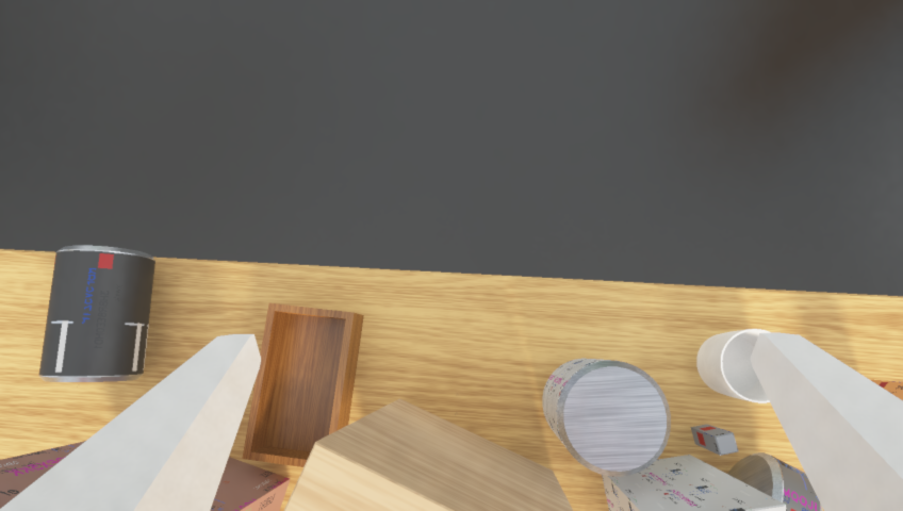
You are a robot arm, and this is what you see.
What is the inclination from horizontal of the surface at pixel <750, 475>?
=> 90°
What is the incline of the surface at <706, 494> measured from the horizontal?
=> 90°
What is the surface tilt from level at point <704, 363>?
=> 87°
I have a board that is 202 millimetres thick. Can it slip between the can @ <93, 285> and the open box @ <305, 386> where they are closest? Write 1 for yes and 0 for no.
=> 0
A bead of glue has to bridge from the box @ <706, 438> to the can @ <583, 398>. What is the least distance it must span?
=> 50 millimetres
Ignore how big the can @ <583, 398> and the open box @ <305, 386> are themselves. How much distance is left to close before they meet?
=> 164 millimetres
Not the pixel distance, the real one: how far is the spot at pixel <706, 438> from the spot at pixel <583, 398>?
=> 137 millimetres
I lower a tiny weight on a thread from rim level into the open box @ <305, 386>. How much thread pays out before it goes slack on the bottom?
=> 30 millimetres
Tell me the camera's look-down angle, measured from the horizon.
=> 79°
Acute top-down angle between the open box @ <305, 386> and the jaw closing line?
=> 83°
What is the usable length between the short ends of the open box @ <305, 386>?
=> 115 millimetres
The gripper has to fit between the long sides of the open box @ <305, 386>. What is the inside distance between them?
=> 62 millimetres
